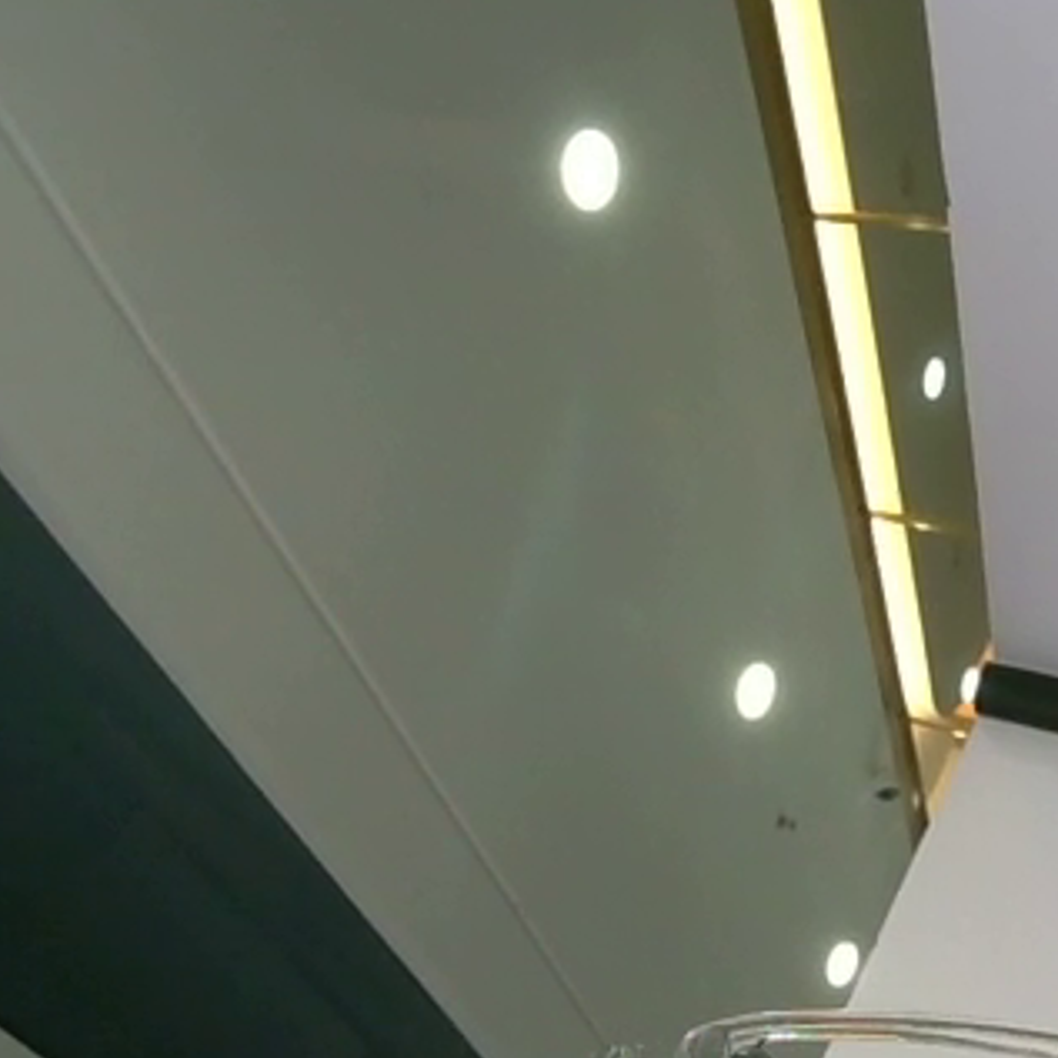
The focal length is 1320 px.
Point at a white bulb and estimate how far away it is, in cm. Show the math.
Position in the image: (592, 168)
Opposite edges: (589, 128), (589, 211)
Span in pixels = 211 - 128 = 83 px
Real span ≈ 12.6 cm
Depth = focal length * real span / span in pixels = 1320 * 12.6 / 83 = 200.4 cm
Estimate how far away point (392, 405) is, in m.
1.808
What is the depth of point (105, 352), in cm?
143.7
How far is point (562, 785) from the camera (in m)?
2.329
